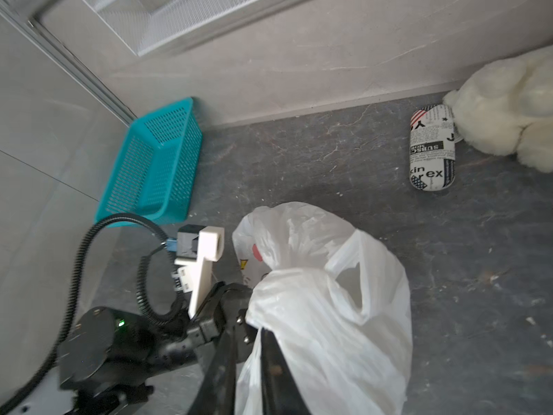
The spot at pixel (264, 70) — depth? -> Approximately 54.1 cm.
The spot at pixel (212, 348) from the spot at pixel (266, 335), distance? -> Roughly 16.0 cm in a straight line.
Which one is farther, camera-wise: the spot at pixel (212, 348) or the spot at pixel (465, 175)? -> My answer is the spot at pixel (465, 175).
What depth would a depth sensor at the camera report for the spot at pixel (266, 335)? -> Depth: 8.7 cm.
